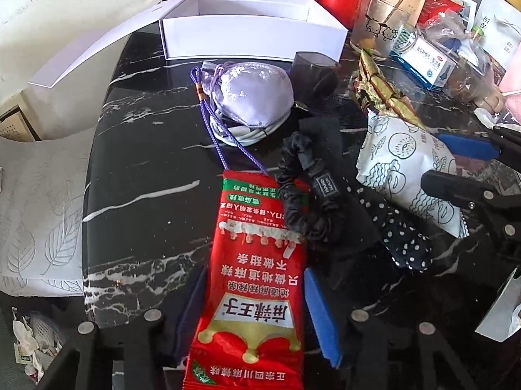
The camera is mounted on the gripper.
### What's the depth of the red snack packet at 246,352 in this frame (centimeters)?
~9.9 cm

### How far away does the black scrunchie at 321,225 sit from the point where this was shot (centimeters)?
~12.2 cm

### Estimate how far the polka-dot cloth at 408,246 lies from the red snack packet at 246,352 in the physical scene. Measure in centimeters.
~11.3 cm

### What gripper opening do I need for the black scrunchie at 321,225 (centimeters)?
~3.3 cm

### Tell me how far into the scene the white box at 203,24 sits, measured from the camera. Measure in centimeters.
~21.2 cm

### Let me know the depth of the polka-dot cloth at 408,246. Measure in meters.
~0.125 m

